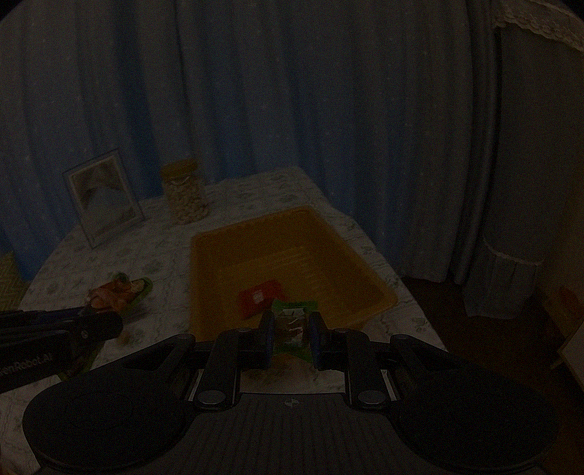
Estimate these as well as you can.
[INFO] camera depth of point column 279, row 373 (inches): 11.2
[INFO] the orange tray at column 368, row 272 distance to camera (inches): 12.0
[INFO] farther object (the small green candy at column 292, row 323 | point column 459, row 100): point column 459, row 100
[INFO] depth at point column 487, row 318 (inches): 44.2
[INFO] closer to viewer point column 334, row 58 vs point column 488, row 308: point column 334, row 58
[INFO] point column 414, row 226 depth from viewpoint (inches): 49.8
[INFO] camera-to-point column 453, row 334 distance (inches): 43.4
